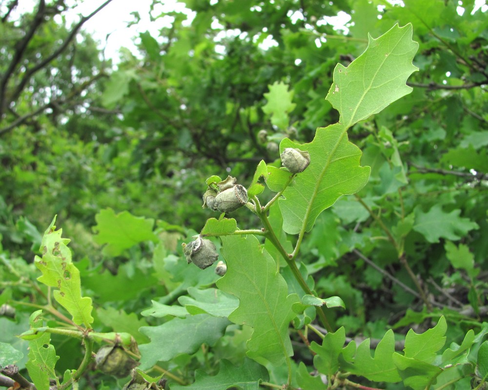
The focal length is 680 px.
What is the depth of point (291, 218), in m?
0.336
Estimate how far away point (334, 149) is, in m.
0.318
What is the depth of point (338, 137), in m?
0.316
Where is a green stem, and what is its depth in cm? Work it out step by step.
Position in the image: (291, 264)
Edges: (254, 197), (331, 331)
Apparent size = √((331 − 254)² + (331 − 197)²) = 155 px
Real size ≈ 7.5 cm
Distance from the camera = focal length × real size / apparent size = 680 × 7.5 / 155 = 32.9 cm
